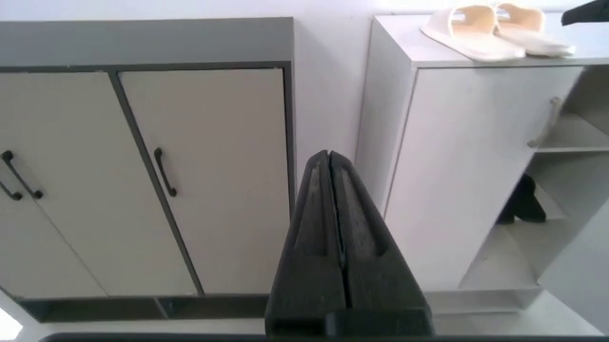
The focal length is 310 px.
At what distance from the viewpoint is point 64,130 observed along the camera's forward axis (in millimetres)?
487

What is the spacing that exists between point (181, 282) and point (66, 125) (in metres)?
0.43

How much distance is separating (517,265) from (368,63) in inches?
26.75

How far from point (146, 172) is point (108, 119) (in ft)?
0.34

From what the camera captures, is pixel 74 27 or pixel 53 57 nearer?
pixel 53 57

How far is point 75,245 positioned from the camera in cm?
66.8

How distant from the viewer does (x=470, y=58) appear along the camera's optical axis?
1.395 feet

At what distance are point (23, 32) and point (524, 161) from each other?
0.90m

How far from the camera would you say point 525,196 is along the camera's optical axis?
0.75 meters

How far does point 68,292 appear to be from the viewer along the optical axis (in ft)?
2.59

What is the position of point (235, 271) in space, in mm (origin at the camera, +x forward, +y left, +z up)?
(722, 148, -220)

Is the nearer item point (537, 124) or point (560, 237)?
point (537, 124)

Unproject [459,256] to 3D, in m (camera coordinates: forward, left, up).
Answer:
(0.713, -0.359, -0.184)

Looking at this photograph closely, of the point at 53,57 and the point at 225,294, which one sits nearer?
the point at 53,57

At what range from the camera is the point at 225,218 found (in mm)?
604

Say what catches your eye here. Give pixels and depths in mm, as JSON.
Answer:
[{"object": "shelf", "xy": [580, 142], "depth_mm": 609}]

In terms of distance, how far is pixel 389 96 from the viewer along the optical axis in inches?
20.75

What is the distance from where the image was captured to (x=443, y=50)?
44.9cm
